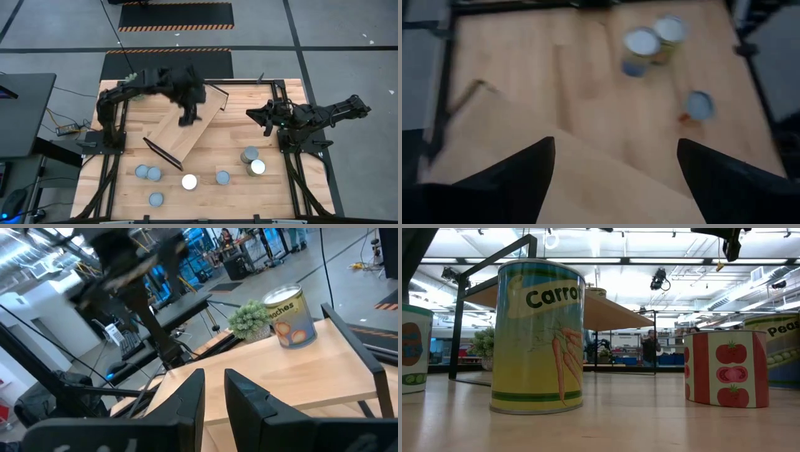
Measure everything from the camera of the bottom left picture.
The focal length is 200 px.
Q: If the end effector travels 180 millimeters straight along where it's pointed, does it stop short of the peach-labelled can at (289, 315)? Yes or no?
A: yes
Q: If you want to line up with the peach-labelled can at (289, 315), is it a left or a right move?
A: right
